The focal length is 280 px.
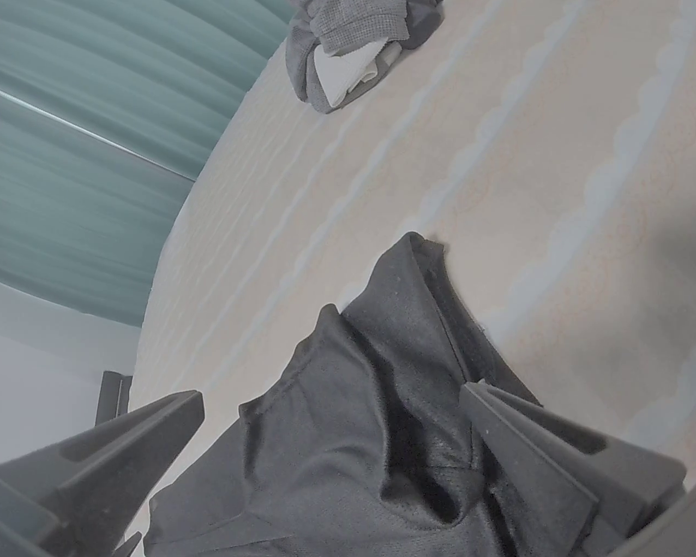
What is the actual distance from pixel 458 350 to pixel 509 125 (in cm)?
12.6

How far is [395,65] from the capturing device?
23.5 cm

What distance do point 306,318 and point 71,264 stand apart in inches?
93.38

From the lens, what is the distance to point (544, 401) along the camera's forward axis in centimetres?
9.8

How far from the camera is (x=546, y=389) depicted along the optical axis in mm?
99

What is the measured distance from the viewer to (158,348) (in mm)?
649

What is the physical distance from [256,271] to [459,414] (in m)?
0.27

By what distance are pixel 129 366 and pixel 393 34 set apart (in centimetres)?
273.9

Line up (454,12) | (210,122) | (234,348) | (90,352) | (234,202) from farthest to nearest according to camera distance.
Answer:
(90,352) > (210,122) > (234,202) > (234,348) > (454,12)

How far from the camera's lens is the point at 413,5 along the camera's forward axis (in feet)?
0.63

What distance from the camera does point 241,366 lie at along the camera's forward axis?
280 millimetres

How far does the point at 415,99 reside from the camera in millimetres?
200

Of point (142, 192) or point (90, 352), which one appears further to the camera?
point (90, 352)

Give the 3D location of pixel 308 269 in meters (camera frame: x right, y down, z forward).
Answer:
(-0.034, -0.007, 0.241)

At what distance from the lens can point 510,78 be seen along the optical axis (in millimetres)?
140

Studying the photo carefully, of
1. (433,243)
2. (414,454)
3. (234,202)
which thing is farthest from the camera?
(234,202)

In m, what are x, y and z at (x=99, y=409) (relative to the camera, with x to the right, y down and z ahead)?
(-1.875, 1.066, 1.598)

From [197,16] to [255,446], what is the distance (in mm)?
1609

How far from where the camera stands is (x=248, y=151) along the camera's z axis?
55.0 cm

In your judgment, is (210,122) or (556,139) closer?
(556,139)

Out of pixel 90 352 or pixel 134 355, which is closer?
pixel 90 352

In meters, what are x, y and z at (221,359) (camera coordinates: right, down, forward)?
(-0.153, 0.102, 0.323)

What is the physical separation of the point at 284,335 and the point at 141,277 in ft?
7.22
